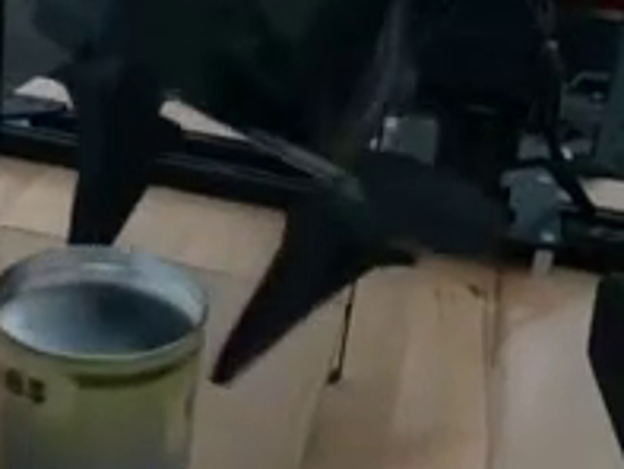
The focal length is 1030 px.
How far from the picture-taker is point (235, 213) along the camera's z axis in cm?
73.5

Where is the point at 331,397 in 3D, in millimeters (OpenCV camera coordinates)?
(8, 84, 547)

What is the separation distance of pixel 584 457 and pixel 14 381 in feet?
1.131

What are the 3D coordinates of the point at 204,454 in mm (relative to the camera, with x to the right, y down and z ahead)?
(-44, 88, 418)

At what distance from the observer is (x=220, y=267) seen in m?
0.661

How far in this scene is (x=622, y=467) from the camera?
0.534m

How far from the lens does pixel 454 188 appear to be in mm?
317

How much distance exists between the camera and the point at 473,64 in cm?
65.0

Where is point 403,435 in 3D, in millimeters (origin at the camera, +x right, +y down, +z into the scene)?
(44, 99, 529)

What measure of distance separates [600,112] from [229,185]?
2516 millimetres

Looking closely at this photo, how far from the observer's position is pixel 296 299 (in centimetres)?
34.0

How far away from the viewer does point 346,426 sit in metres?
0.526

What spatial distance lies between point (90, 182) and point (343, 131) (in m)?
0.099

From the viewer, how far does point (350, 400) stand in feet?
1.795

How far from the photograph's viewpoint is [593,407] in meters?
0.578
